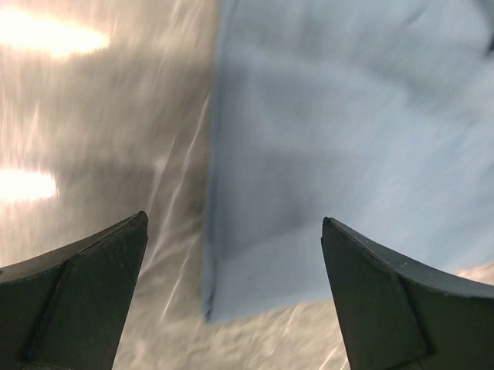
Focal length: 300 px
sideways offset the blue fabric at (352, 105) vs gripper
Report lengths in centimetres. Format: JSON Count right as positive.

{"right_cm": 7.4}

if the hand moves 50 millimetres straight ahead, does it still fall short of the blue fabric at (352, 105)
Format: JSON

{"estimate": true}

